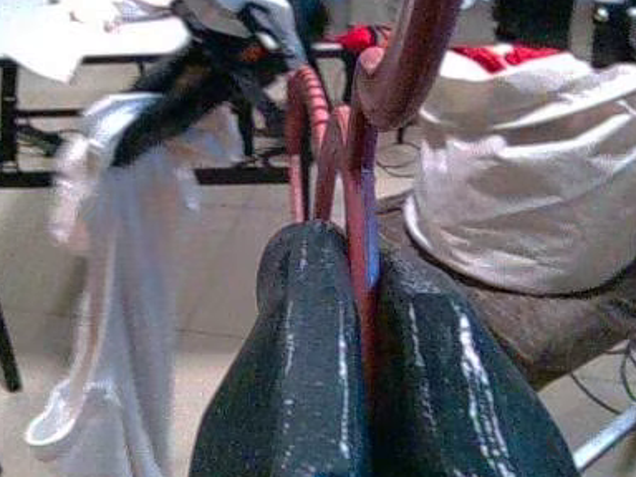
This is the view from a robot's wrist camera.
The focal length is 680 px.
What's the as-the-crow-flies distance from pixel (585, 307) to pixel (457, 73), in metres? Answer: 0.355
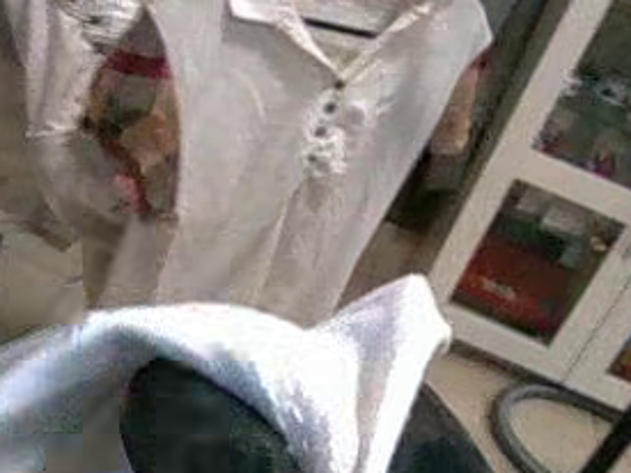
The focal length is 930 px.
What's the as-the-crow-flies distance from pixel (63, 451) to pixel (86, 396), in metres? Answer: 0.009
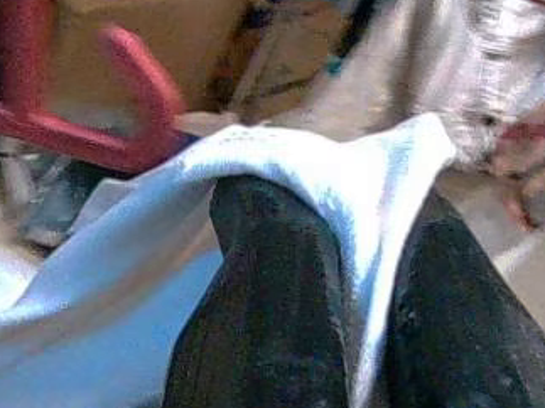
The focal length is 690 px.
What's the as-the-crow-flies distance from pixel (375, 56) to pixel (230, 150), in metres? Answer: 0.850
